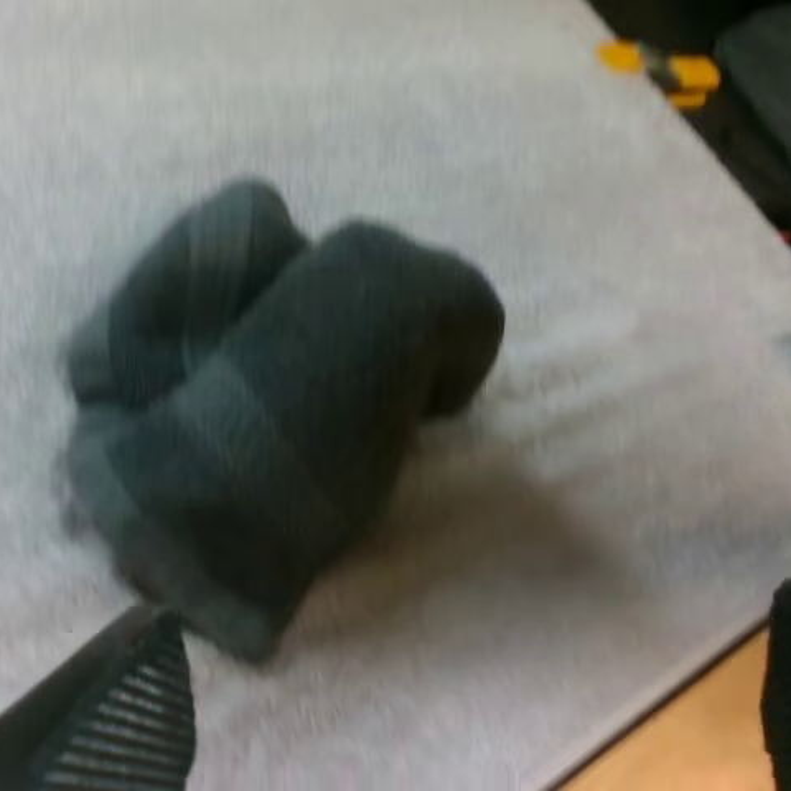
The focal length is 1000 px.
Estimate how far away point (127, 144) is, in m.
0.49
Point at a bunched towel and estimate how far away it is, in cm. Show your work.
Pixel: (276, 421)
Opposite edges: (115, 566), (383, 225)
Span in pixels = √((383 − 115)² + (566 − 225)²) = 434 px
Physical span ≈ 15.9 cm
Depth = focal length × physical span ÷ span in pixels = 1000 × 15.9 ÷ 434 = 36.6 cm
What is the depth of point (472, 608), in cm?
42.7
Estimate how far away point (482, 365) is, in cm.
42.9
